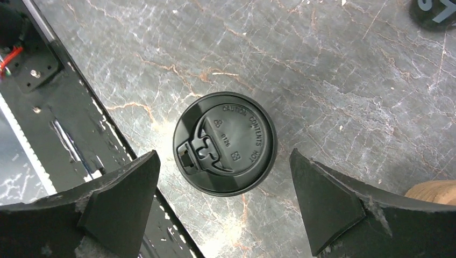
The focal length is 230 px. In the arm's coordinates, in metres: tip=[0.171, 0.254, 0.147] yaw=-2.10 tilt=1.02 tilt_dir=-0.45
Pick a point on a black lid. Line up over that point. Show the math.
Black lid: at (225, 138)
Spot straight below the gripper: (231, 156)
Offset right in the image ~ -0.004 m
Offset up in the image ~ 0.015 m
Image right, in the arm's axes = (cos(yaw), sin(yaw)) = (cos(-2.10), sin(-2.10)) = (-0.505, -0.863)
Image up, in the arm's axes = (-sin(yaw), cos(yaw)) = (0.863, -0.505)
Move = offset right * image right + offset up * image up = -0.004 * (-0.505, -0.863) + 0.015 * (0.863, -0.505) = (0.015, -0.004) m
New position = tip + move = (0.171, 0.254) + (0.015, -0.004) = (0.186, 0.250) m
Length of the move = sqrt(0.015**2 + (-0.004)**2) = 0.016 m
Lined up before moving (within 0.02 m)? 0.016 < 0.02, so yes
